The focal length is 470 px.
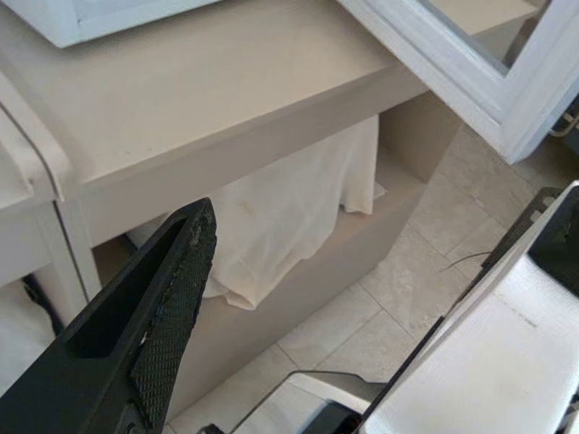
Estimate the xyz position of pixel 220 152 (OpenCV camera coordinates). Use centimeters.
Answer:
(-6.8, -6.6, 50.3)

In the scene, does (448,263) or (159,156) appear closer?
(159,156)

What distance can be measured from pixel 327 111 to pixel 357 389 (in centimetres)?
71.7

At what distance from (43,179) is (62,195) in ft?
0.07

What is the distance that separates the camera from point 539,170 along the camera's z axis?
199.6cm

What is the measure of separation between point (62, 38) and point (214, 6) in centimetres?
19.7

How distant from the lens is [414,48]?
1.753 feet

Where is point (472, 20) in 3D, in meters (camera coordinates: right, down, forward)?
(0.295, -0.318, 0.738)

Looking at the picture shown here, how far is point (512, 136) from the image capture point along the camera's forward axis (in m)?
0.46

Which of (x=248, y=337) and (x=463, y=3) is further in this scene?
(x=248, y=337)

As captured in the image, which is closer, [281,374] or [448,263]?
[281,374]

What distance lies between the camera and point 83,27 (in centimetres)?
47.0

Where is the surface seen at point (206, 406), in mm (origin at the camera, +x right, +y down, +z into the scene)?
(-204, 474, 1201)

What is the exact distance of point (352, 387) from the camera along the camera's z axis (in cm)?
106.0

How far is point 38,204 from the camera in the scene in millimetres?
392

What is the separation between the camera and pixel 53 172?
1.244 feet

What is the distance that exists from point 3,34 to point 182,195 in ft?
0.72

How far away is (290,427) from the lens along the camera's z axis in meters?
1.00

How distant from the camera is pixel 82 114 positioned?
1.475 feet

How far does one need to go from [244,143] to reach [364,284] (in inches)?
41.59

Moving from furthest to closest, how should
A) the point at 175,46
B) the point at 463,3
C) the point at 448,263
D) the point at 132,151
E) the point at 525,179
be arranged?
the point at 525,179, the point at 448,263, the point at 463,3, the point at 175,46, the point at 132,151

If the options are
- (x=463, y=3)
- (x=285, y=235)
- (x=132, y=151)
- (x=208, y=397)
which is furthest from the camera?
(x=208, y=397)
